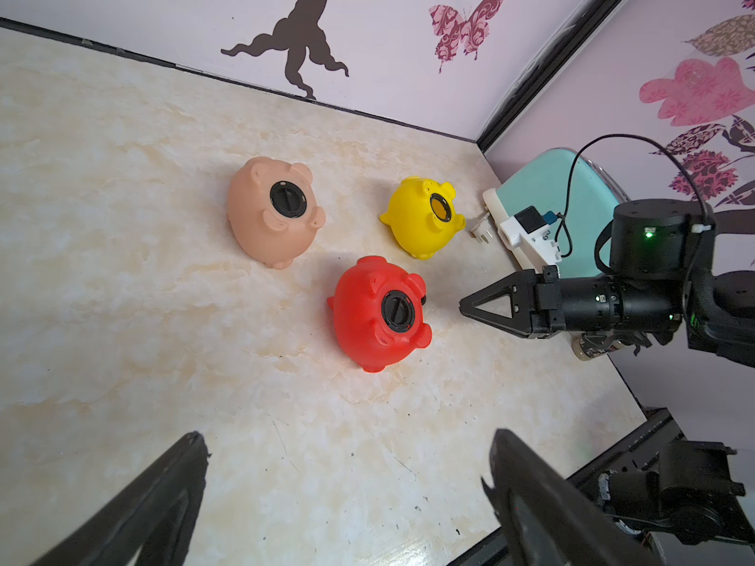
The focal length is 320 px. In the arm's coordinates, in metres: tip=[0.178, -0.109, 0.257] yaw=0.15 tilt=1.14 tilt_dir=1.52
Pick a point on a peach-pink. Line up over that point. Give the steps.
Peach-pink: pixel (289, 199)
Where the gripper would land: (234, 493)
Error right in the picture ≈ -0.002 m
Error up in the picture ≈ 0.251 m
Picture right, in the arm's axes = (cos(yaw), sin(yaw)) = (cos(0.15), sin(0.15)) = (0.989, 0.149)
Picture up, in the arm's axes = (-sin(yaw), cos(yaw)) = (-0.149, 0.989)
Move = error right * picture right + error up * picture up = -0.002 * (0.989, 0.149) + 0.251 * (-0.149, 0.989) = (-0.039, 0.248) m
New position = tip + move = (0.178, -0.109) + (-0.039, 0.248) = (0.139, 0.139) m
Distance to move = sqrt((-0.039)^2 + 0.248^2) = 0.251 m
Lined up already (within 0.02 m)? 0.251 >= 0.02, so no
